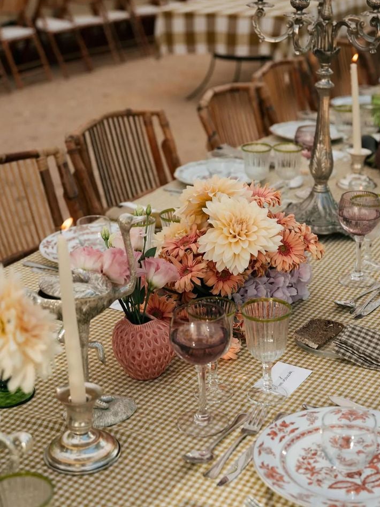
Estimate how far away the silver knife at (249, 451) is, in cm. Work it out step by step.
Edges: (283, 412), (222, 486)
True size across the view ≈ 12.5 cm
Size in pixels = √((283 − 222)² + (486 − 412)²) = 96 px
Focal length ≈ 760 px
Depth = focal length × true size ÷ size in pixels = 760 × 12.5 ÷ 96 = 99.0 cm
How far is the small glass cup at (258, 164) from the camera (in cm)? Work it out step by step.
Edges: (256, 141), (256, 182)
True size across the view ≈ 10.4 cm
Size in pixels = 182 − 141 = 41 px
Depth = focal length × true size ÷ size in pixels = 760 × 10.4 ÷ 41 = 192.8 cm
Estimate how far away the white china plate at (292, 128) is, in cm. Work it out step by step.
Edges: (269, 130), (338, 130)
True size across the view ≈ 23.4 cm
Size in pixels = 338 − 269 = 69 px
Depth = focal length × true size ÷ size in pixels = 760 × 23.4 ÷ 69 = 257.7 cm
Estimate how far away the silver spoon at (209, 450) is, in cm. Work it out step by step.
Edges: (185, 461), (248, 415)
True size across the view ≈ 10.4 cm
Size in pixels = √((248 − 185)² + (461 − 415)²) = 78 px
Depth = focal length × true size ÷ size in pixels = 760 × 10.4 ÷ 78 = 101.3 cm
